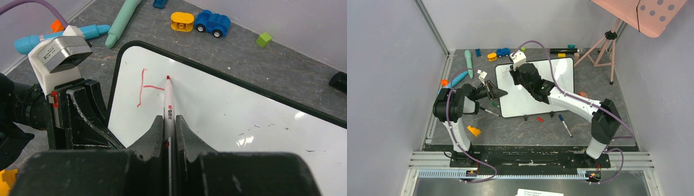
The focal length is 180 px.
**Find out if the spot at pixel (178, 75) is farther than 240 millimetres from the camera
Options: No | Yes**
No

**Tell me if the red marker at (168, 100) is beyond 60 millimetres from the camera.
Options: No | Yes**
Yes

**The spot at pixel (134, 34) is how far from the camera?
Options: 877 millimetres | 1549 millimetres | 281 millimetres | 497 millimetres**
497 millimetres

